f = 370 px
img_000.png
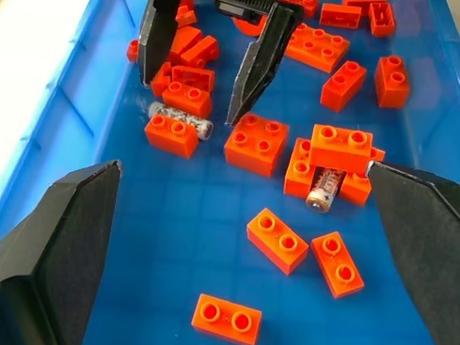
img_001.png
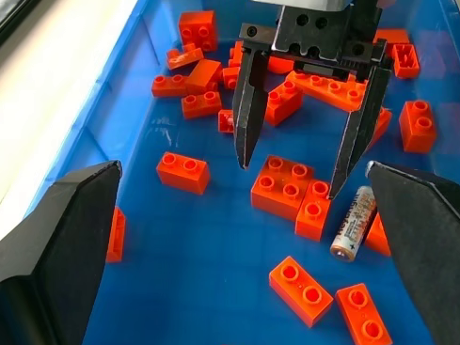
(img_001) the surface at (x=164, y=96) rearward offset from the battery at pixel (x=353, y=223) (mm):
85
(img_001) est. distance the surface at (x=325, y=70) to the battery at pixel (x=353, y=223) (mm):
83
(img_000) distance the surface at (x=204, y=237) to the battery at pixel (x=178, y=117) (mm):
79
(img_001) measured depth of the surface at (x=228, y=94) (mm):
285
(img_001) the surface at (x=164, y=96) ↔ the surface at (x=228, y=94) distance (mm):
51
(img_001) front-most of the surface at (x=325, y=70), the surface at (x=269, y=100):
surface at (x=325, y=70)
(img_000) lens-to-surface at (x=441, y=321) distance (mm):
71
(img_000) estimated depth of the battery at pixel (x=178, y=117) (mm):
237
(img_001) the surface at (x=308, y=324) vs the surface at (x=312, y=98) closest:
surface at (x=308, y=324)
